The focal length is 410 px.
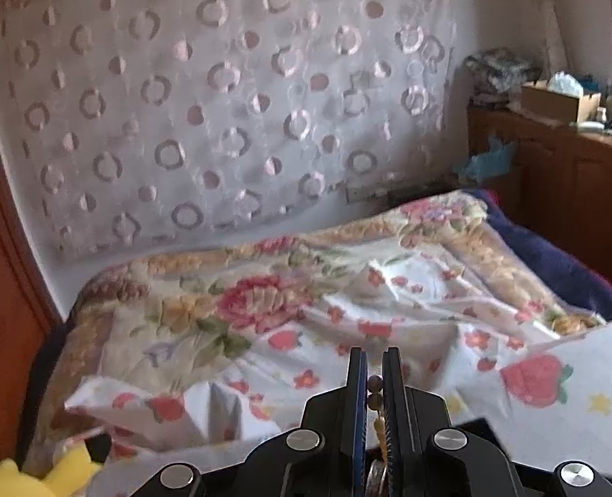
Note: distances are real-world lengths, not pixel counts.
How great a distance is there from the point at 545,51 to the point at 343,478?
2238 mm

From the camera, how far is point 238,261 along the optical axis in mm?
1297

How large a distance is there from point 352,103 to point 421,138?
1.387 feet

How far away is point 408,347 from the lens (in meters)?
0.767

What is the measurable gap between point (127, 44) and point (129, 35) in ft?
0.135

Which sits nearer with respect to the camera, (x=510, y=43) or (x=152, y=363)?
(x=152, y=363)

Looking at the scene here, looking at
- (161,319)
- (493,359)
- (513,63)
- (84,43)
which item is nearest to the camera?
(493,359)

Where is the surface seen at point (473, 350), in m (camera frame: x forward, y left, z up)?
(0.654, -0.290, -0.180)

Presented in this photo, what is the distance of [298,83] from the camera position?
6.050ft

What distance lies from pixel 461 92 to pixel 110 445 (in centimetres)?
219.1

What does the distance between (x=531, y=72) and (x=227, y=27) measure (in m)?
1.550

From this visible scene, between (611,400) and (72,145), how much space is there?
2.136 metres

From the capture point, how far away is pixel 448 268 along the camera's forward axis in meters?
1.049

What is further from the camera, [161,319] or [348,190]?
[348,190]

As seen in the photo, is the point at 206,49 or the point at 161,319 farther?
the point at 206,49

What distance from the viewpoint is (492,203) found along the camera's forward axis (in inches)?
52.80

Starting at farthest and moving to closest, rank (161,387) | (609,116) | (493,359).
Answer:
(609,116)
(161,387)
(493,359)

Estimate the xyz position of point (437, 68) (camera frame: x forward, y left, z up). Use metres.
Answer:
(1.905, -0.657, 0.956)

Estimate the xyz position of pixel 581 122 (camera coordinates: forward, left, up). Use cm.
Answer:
(136.8, -114.0, 55.3)

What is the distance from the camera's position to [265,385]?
0.798 meters

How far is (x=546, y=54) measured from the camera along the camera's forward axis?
1630 mm

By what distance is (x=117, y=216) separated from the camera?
1.909m

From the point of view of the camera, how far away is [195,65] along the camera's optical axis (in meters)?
1.705
